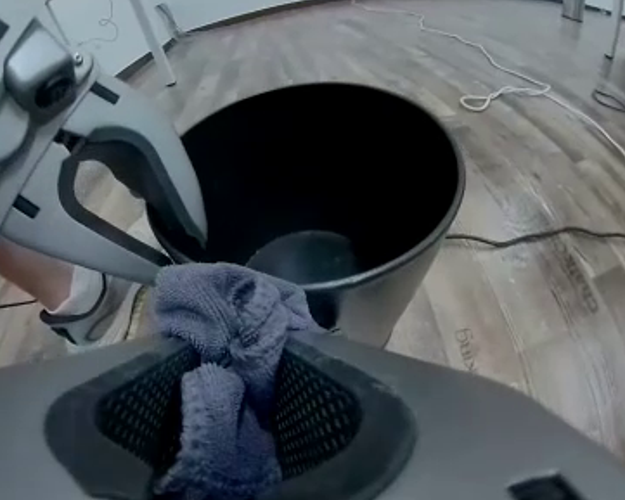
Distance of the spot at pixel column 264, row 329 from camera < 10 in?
Yep.
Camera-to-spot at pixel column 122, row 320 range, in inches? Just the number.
12.6
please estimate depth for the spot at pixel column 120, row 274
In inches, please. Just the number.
4.4
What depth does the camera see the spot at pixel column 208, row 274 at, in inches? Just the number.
4.0
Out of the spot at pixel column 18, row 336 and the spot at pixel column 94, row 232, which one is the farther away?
spot at pixel column 18, row 336
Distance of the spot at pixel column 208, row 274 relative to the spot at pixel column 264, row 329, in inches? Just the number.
1.2
